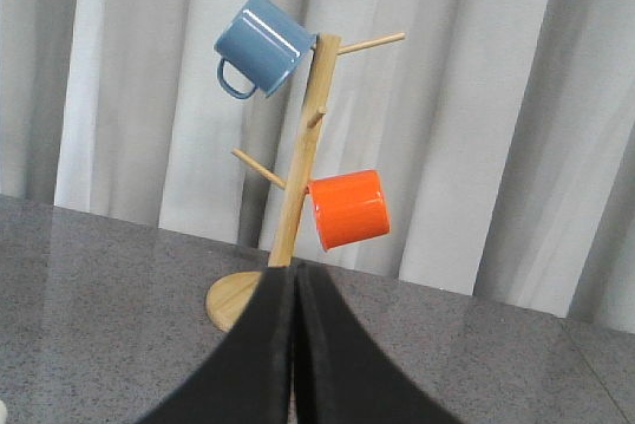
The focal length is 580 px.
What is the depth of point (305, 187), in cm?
56.4
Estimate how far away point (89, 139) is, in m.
0.713
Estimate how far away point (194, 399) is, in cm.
6.8
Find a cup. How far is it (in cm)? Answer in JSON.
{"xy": [262, 43], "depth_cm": 49.3}
